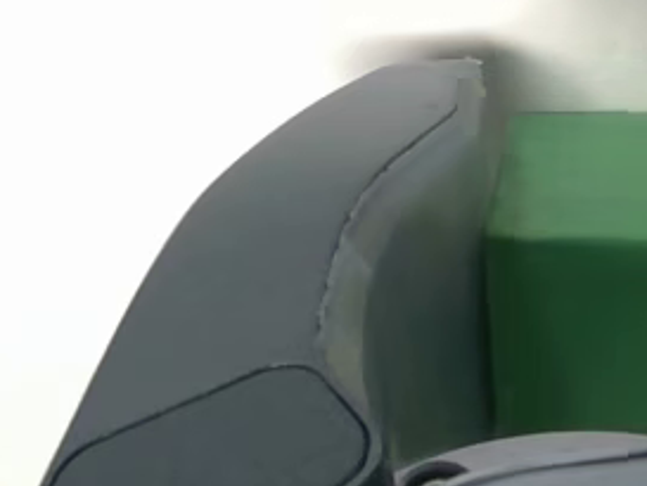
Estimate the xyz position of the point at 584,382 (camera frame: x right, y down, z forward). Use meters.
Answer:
(0.035, 0.019, 0.123)

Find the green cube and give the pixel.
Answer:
(641,273)

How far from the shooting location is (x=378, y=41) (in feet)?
0.490

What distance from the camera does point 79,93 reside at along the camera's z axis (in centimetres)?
17.1

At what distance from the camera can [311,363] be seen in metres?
0.077

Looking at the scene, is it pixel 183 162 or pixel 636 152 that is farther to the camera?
pixel 183 162

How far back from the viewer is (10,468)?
0.231m

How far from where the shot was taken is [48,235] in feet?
0.625

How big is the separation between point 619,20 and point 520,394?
59mm

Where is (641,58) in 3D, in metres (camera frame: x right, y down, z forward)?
(0.050, -0.029, 0.138)

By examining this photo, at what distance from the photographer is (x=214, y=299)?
0.085 m

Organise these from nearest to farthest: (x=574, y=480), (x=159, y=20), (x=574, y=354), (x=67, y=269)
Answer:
(x=574, y=480) → (x=574, y=354) → (x=159, y=20) → (x=67, y=269)

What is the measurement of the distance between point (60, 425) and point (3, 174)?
0.206ft

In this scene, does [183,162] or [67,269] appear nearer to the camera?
[183,162]

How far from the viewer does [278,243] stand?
0.294 ft

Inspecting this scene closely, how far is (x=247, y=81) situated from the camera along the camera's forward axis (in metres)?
0.160

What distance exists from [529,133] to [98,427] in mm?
84
